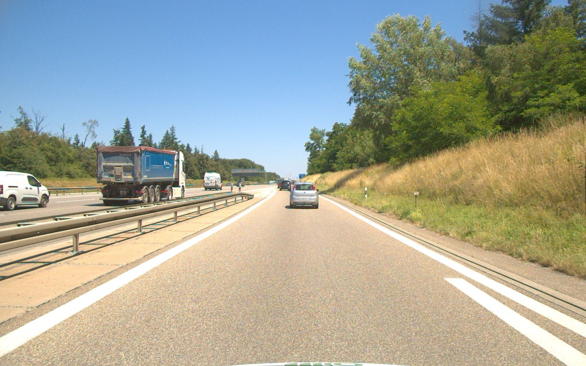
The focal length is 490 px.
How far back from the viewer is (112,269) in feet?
27.4

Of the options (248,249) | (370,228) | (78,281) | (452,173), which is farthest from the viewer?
(452,173)

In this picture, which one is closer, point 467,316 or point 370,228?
point 467,316

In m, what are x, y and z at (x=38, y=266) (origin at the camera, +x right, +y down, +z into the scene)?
(-4.46, 1.41, 8.47)

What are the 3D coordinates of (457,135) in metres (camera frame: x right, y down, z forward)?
(11.16, -2.98, 34.44)

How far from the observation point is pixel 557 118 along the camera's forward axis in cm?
2779

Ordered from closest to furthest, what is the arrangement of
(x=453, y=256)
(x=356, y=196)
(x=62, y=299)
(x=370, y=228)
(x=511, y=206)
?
1. (x=62, y=299)
2. (x=453, y=256)
3. (x=511, y=206)
4. (x=370, y=228)
5. (x=356, y=196)

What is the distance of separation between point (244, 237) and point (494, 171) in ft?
29.9

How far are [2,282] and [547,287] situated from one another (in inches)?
314

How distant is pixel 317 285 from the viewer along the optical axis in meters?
7.14

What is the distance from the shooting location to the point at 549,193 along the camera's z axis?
512 inches

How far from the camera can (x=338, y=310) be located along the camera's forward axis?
588cm

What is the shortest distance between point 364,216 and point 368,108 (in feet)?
125

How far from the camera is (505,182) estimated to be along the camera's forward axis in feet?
50.6

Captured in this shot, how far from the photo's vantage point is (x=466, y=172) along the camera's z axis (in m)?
20.5

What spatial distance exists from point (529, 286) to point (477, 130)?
28206 mm

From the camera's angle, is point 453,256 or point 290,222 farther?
point 290,222

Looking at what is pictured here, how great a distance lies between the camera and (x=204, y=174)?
77591 mm

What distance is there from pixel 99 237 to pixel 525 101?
31.2 metres

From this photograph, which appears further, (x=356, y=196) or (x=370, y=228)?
(x=356, y=196)

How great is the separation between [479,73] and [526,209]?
28756 millimetres

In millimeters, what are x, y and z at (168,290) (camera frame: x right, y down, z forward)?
(-1804, 1470, 6890)

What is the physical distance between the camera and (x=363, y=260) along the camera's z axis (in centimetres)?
954
